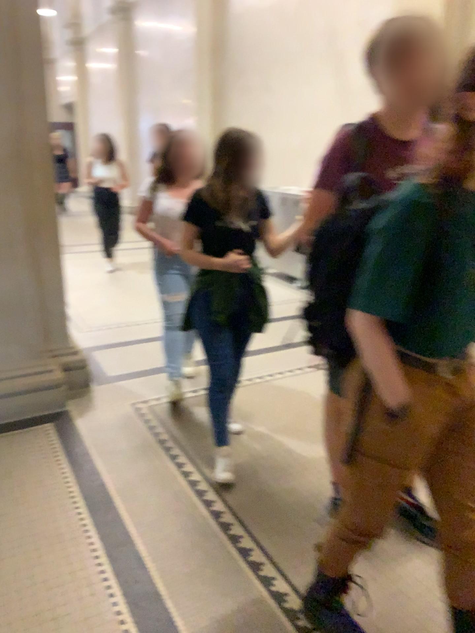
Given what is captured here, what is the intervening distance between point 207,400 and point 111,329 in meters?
2.03

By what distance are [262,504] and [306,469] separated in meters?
0.34

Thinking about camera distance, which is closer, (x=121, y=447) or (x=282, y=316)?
(x=121, y=447)

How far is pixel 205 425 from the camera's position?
2.88 metres

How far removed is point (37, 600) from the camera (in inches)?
69.4

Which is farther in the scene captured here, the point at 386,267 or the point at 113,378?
the point at 113,378

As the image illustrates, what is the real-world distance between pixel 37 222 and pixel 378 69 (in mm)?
2014

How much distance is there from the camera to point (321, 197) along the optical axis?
5.58ft

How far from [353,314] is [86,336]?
3.24 metres

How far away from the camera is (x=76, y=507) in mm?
2223

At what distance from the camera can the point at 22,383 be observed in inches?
115

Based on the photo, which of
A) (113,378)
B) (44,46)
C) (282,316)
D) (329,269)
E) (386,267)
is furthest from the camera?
(282,316)

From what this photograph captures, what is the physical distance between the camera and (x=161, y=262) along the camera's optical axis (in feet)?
10.6

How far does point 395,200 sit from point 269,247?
1.34 meters

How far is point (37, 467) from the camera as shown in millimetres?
2502

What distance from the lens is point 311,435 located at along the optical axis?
282cm

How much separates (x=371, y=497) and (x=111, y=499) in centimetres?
131

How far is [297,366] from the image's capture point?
146 inches

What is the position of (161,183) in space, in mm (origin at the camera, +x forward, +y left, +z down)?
(3053, 445, -754)

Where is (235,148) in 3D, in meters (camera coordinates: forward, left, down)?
(2.19, 0.01, -0.68)

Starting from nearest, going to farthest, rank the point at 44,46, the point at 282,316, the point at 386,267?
1. the point at 386,267
2. the point at 44,46
3. the point at 282,316

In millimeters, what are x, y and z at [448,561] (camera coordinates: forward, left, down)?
(1431, -562, 662)

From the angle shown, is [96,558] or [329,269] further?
[96,558]
